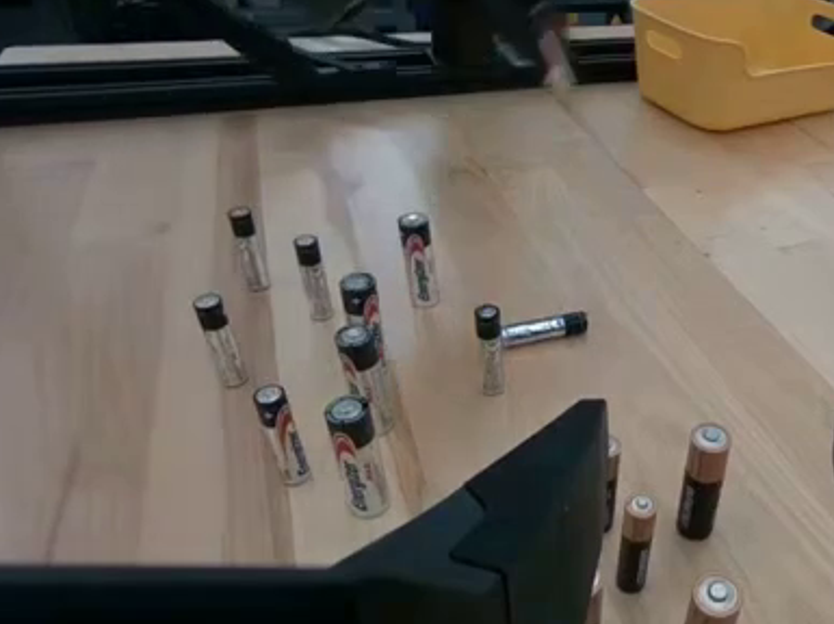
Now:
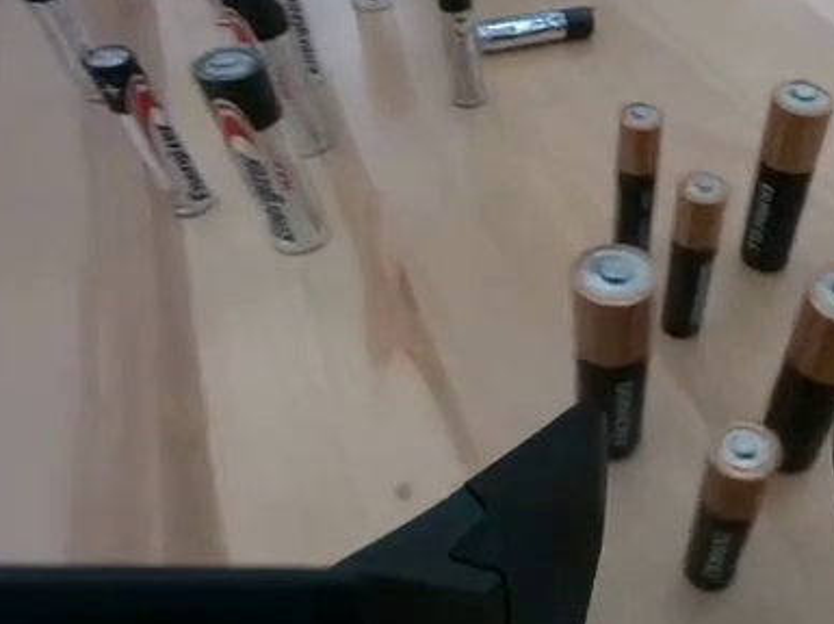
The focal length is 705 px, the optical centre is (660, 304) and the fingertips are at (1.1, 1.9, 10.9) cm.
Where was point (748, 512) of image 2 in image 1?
out of view
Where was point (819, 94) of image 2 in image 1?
[722, 434]
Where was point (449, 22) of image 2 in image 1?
[484, 345]
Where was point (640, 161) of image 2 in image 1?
[605, 472]
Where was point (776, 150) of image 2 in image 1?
[695, 469]
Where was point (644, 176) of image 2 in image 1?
[610, 480]
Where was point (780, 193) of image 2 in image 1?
[699, 493]
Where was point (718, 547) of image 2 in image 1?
out of view
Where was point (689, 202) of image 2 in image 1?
[631, 515]
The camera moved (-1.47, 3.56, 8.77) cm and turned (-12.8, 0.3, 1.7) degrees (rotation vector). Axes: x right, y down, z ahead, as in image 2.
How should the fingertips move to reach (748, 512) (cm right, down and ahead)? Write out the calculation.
In image 1: out of view, so can't triangulate
Depth by eye ≈ 10.8 cm
Right of the camera = (x − centre x) × depth ÷ focal length = (748 − 660) × 10.8 ÷ 705 = 1.3 cm
Down from the camera = (y − centre y) × depth ÷ focal length = (512 − 304) × 10.8 ÷ 705 = 3.2 cm
Offset = (right, down, depth) − fingertips = (1.3, 3.2, 10.8) − (1.1, 1.9, 10.9) = (0.2, 1.3, -0.1) cm
Would closing now pinch that exact spot? maybe
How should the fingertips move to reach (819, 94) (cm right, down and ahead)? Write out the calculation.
In image 1: (722, 434)
Lens distortion: small
Corrected for the turn = (722, 434) rotated by (12.8, -0.3, -1.7) degrees = (719, 273)
Parallax in y = 273 − 94 = 179 px
Pixels from centre = 273 − 304 = -31 px
Depth = (focal length × move down − pixels from centre × move ahead) ÷ parallax = (705 × 3.56 − (-31) × 8.77) ÷ 179 = (2509.8 − (-271.87)) ÷ 179 = 2781.67 ÷ 179 = 15.5 cm
Right of the camera = (x − centre x) × depth ÷ focal length = (819 − 660) × 15.5 ÷ 705 = 3.5 cm
Down from the camera = (y − centre y) × depth ÷ focal length = (94 − 304) × 15.5 ÷ 705 = -4.6 cm
Offset = (right, down, depth) − fingertips = (3.5, -4.6, 15.5) − (1.1, 1.9, 10.9) = (2.4, -6.5, 4.6) cm
Would closing now pinch that exact spot? no
